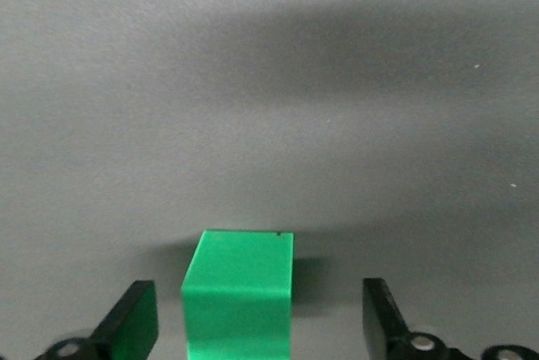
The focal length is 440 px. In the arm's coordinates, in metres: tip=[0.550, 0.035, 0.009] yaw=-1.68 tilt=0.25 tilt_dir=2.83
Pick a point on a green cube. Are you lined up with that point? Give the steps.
Green cube: pixel (237, 281)
Spot straight below the gripper: (260, 315)
Error right in the picture: about -0.004 m
Error up in the picture: about 0.028 m
Picture right, in the arm's axes = (cos(yaw), sin(yaw)) = (cos(-1.68), sin(-1.68)) = (-0.109, -0.994)
Picture up, in the arm's axes = (-sin(yaw), cos(yaw)) = (0.994, -0.109)
Move = error right * picture right + error up * picture up = -0.004 * (-0.109, -0.994) + 0.028 * (0.994, -0.109) = (0.028, 0.001) m
Goal = tip + move = (0.550, 0.035) + (0.028, 0.001) = (0.578, 0.036) m
Length of the move = sqrt(0.028^2 + 0.001^2) = 0.028 m
Lined up (within 0.02 m)? 0.028 >= 0.02, so no
